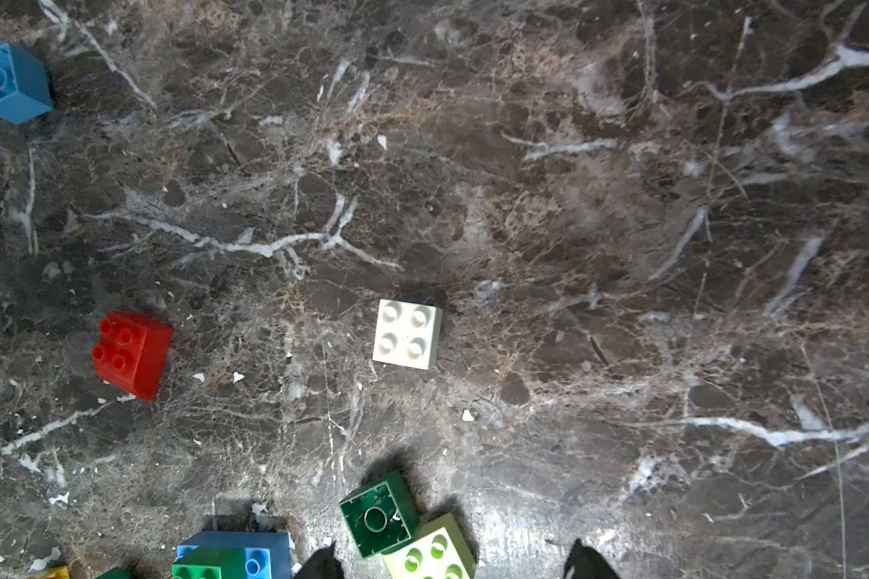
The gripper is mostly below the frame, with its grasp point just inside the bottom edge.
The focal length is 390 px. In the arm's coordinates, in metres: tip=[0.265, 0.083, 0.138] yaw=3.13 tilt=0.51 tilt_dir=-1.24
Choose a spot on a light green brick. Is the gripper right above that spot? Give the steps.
Light green brick: pixel (430, 568)
Spot straight below the gripper: (494, 439)
Offset right in the picture ≈ -0.033 m
Offset up in the picture ≈ -0.062 m
Picture right, in the arm's axes = (cos(yaw), sin(yaw)) = (cos(3.13), sin(3.13)) = (-1.000, 0.012)
Picture up, in the arm's axes = (-sin(yaw), cos(yaw)) = (-0.012, -1.000)
Move = offset right · picture right + offset up · picture up = -0.033 · (-1.000, 0.012) + (-0.062) · (-0.012, -1.000) = (0.034, 0.062) m
New position = tip + move = (0.265, 0.083) + (0.034, 0.062) = (0.299, 0.145) m
Length of the move = √(0.034² + 0.062²) = 0.071 m
Lined up (within 0.02 m)? 0.071 ≥ 0.02, so no
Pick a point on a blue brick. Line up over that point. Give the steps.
Blue brick: pixel (10, 75)
Spot straight below the gripper: (494, 439)
Offset right in the picture ≈ -0.313 m
Offset up in the picture ≈ 0.212 m
Picture right, in the arm's axes = (cos(yaw), sin(yaw)) = (cos(3.13), sin(3.13)) = (-1.000, 0.012)
Picture up, in the arm's axes = (-sin(yaw), cos(yaw)) = (-0.012, -1.000)
Move = offset right · picture right + offset up · picture up = -0.313 · (-1.000, 0.012) + 0.212 · (-0.012, -1.000) = (0.310, -0.216) m
New position = tip + move = (0.265, 0.083) + (0.310, -0.216) = (0.575, -0.133) m
Length of the move = √(0.310² + (-0.216)²) = 0.378 m
Lined up to begin with (within 0.02 m)? 0.378 ≥ 0.02, so no
